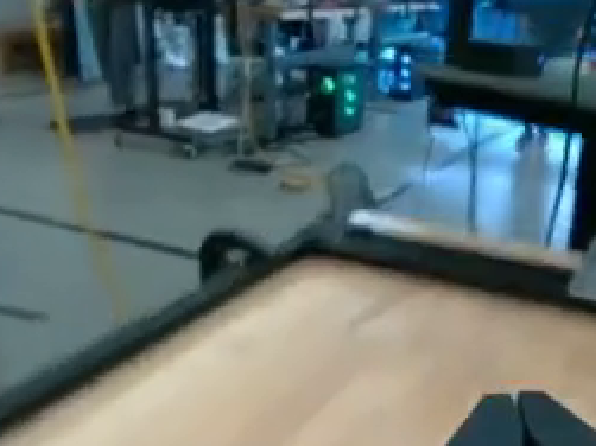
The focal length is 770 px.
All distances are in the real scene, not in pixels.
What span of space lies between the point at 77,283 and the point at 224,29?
2174mm

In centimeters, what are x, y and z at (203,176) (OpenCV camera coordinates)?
(-45.2, -22.4, 401.5)

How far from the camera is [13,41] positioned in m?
5.476

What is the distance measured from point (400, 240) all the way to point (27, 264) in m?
2.385

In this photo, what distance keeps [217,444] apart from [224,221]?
289.3 centimetres

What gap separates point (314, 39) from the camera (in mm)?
4919

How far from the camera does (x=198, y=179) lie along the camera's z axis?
13.006 ft

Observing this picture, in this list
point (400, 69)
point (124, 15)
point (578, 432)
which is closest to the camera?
point (578, 432)

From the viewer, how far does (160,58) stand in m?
4.567

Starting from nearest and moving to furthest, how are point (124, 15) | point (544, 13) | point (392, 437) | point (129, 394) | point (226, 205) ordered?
point (392, 437) < point (129, 394) < point (544, 13) < point (226, 205) < point (124, 15)

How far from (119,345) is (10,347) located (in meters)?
1.888

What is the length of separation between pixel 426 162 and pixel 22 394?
11.712 feet

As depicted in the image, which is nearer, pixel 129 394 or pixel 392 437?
pixel 392 437

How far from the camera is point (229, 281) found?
2.390 feet

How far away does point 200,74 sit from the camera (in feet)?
15.015

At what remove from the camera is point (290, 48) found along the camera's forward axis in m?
4.814

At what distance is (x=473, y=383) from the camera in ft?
1.894

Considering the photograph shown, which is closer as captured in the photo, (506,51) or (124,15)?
(506,51)

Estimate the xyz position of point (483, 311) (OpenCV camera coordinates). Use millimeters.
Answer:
(173, 83, 700)

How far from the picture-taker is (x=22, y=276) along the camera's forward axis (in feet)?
9.341

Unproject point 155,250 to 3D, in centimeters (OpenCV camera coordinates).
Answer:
(-52.8, 11.1, 309.0)

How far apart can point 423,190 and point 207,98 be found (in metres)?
1.660

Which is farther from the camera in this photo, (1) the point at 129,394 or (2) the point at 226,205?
(2) the point at 226,205
